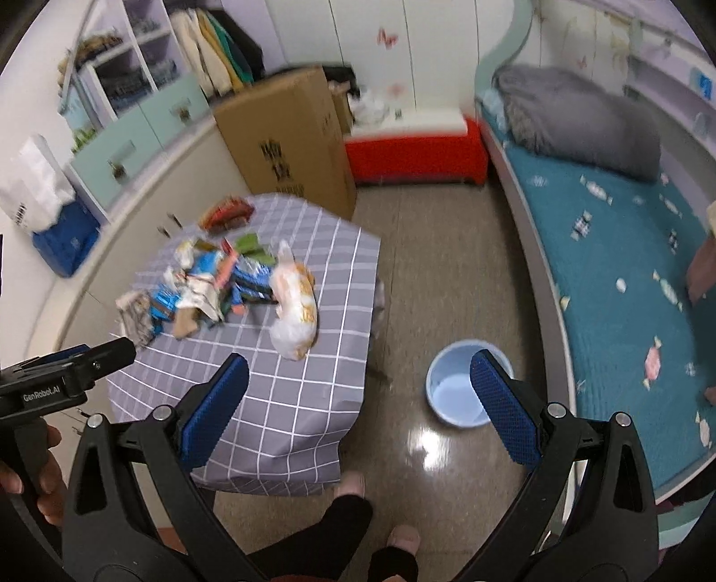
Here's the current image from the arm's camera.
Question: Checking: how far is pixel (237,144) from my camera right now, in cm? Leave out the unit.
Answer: 106.6

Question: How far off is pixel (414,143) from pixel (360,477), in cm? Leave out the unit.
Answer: 153.2

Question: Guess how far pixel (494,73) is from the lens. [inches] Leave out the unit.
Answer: 44.5

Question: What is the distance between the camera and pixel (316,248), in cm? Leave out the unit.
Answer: 43.3

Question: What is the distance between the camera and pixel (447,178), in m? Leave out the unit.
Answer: 1.473

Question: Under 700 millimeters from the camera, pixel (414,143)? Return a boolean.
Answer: false

